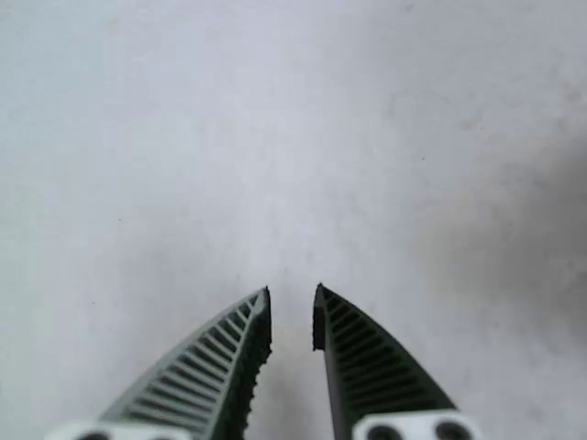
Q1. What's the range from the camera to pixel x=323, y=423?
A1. about 17.7 cm

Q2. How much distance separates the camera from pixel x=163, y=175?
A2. about 23.3 cm

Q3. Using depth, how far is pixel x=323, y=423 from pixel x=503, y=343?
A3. about 8.1 cm

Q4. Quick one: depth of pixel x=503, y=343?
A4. about 16.9 cm

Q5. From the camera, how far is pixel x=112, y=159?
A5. about 24.4 cm

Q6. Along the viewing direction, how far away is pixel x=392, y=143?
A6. about 20.6 cm

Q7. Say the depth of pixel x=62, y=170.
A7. about 25.1 cm

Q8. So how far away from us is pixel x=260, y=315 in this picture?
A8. about 11.3 cm

